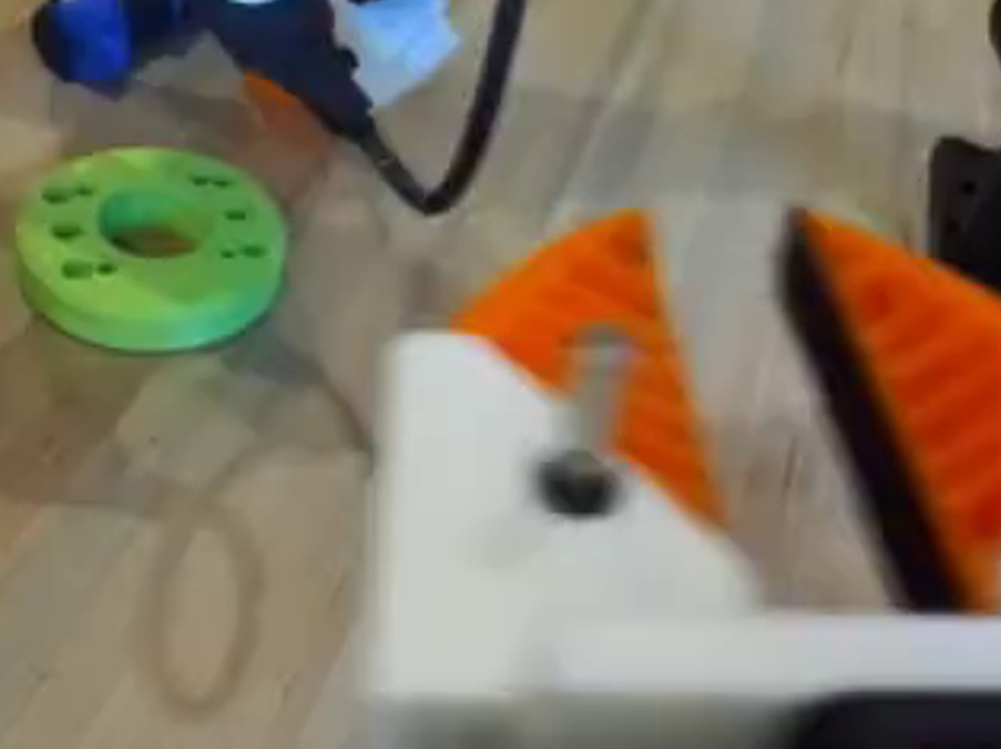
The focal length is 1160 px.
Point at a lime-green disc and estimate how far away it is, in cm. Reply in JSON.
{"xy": [148, 224], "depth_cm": 41.2}
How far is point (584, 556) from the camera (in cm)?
10.3
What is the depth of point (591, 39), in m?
0.596
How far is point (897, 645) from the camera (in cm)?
9.0
